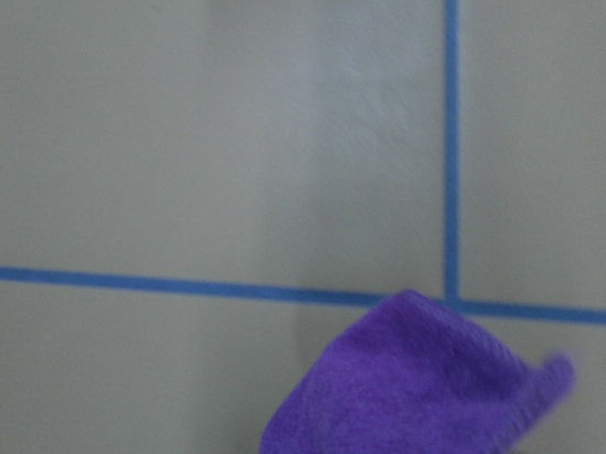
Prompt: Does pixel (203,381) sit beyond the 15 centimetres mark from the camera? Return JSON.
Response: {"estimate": true}

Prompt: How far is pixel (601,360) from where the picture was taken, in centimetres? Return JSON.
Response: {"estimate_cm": 31.0}

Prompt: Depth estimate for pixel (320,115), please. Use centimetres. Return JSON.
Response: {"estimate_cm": 35.9}

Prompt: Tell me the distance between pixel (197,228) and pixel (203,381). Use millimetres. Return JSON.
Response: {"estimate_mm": 101}

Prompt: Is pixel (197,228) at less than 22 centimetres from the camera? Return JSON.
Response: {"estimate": false}

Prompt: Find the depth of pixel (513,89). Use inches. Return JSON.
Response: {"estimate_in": 13.7}

